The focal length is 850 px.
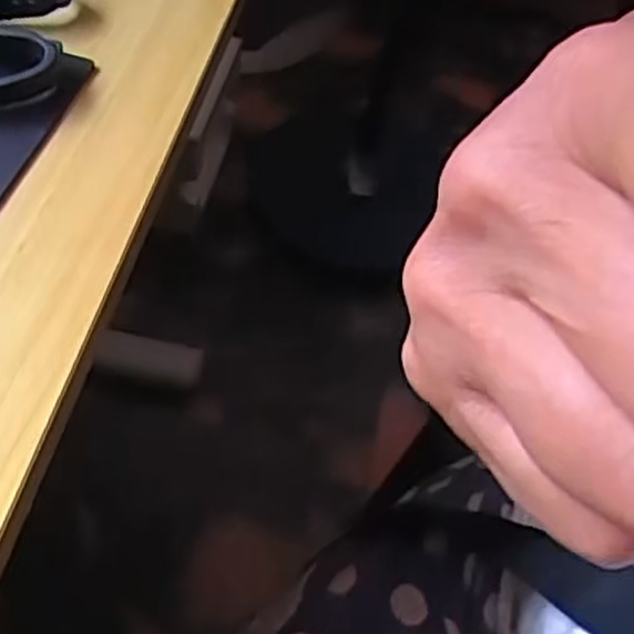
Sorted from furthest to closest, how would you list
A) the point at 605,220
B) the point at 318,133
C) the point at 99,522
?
the point at 318,133, the point at 99,522, the point at 605,220

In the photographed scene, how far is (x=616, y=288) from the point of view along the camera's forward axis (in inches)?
4.53

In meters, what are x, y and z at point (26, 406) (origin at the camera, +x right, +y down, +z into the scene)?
(-0.068, 0.021, 0.198)

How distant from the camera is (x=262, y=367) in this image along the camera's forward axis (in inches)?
45.11

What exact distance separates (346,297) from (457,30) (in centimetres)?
57.5

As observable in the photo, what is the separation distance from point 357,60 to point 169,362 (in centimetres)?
76.5

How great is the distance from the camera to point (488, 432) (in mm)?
148

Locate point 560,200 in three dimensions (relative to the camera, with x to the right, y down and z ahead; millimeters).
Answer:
(35, -17, 125)

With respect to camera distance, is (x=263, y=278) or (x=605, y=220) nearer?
(x=605, y=220)

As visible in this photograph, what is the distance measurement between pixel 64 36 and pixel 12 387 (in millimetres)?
129

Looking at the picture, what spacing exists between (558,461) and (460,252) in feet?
0.115

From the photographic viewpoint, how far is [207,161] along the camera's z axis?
3.880 ft

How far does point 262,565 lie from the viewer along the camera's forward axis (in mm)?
1027

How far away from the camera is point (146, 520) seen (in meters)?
1.053

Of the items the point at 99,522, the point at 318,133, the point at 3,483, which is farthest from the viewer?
the point at 318,133

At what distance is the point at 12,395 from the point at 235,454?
36.07 inches

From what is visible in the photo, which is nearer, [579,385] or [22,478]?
[579,385]

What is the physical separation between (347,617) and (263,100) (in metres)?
1.150

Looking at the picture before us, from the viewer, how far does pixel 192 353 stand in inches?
44.49

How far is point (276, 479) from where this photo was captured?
1086 millimetres

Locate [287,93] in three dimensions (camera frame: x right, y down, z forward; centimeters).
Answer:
(-5.1, -39.3, 146.3)

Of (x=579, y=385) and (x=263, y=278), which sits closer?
(x=579, y=385)

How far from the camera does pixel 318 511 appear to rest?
1.049 metres
